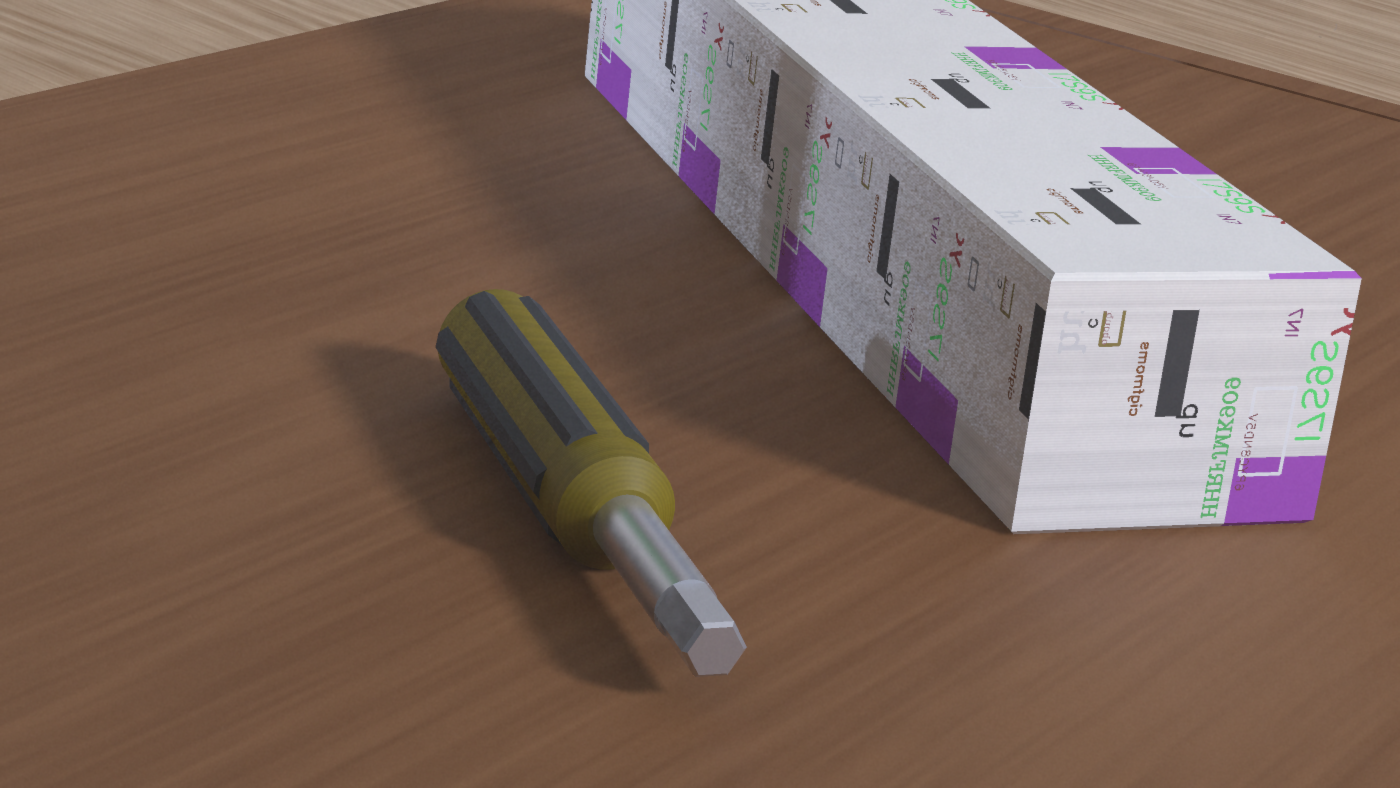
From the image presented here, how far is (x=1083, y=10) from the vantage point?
1.577 meters

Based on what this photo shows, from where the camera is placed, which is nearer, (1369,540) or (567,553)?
(567,553)

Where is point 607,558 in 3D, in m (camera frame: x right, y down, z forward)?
(-0.011, 0.020, 0.356)

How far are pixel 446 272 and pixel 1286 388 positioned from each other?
0.132m

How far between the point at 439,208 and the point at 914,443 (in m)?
0.107

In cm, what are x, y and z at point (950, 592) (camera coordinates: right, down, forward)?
(3.1, 2.4, 36.6)

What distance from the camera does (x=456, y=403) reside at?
1.328ft

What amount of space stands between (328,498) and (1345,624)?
127 millimetres

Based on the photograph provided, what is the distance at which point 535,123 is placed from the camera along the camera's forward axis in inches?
20.81

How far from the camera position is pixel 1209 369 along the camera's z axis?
38.3 centimetres

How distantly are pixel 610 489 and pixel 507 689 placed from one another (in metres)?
0.033

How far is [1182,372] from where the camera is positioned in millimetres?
381

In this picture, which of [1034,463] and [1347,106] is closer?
[1034,463]

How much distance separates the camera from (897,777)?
321mm

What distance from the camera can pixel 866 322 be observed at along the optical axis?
1.404ft

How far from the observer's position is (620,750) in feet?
1.050

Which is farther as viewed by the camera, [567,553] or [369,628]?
[567,553]
